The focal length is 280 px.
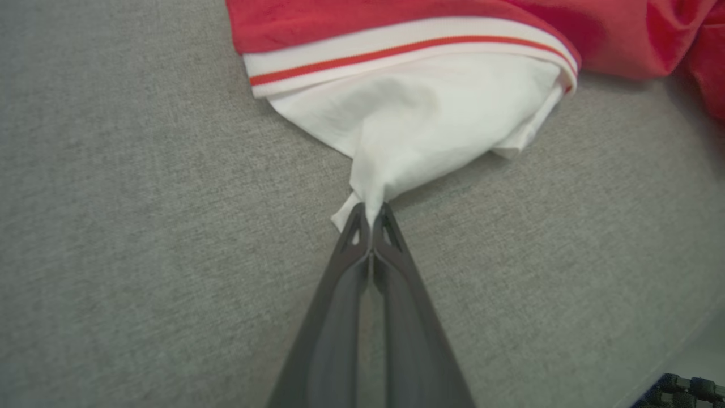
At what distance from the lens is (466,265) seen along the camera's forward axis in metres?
0.102

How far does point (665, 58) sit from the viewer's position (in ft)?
0.470

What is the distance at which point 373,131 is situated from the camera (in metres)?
0.107

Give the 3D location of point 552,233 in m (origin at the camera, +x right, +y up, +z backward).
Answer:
(0.079, -0.016, -0.112)

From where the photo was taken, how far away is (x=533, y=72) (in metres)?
0.114

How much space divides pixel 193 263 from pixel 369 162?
68mm

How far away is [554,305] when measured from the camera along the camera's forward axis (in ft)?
0.340

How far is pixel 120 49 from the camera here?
0.126 m

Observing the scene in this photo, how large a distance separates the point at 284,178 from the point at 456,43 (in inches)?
3.62

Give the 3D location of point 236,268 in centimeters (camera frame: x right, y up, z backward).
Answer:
(-4.1, -2.4, -9.1)

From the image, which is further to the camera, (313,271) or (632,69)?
(632,69)

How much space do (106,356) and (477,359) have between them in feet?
0.380

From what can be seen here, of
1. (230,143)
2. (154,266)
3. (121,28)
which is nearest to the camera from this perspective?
(154,266)

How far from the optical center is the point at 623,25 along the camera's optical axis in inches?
4.94

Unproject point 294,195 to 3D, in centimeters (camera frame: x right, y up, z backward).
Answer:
(-2.5, 0.0, -10.3)

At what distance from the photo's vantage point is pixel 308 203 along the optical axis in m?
0.103

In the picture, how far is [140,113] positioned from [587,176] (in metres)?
0.197

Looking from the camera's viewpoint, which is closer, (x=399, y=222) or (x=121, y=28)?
(x=399, y=222)

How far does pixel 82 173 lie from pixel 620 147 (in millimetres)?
237

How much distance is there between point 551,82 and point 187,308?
16.4cm

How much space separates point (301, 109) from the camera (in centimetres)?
11.3

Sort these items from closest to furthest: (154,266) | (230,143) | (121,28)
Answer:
(154,266), (230,143), (121,28)

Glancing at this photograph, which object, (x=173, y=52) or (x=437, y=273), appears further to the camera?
(x=173, y=52)
